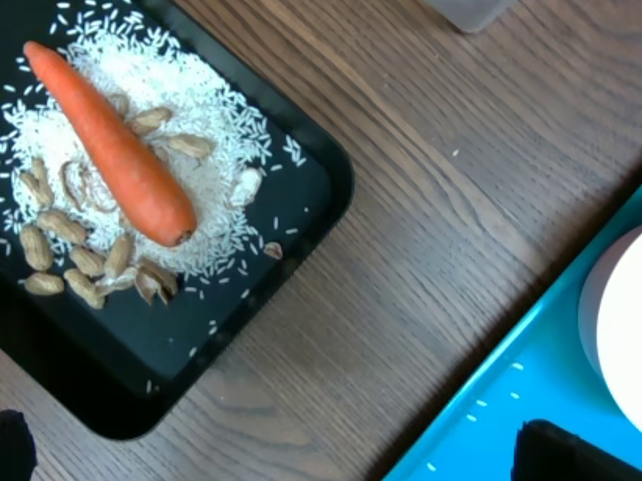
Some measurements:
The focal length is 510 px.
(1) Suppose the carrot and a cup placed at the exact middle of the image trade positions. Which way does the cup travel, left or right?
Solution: left
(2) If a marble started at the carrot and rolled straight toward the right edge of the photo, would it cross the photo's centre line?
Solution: yes
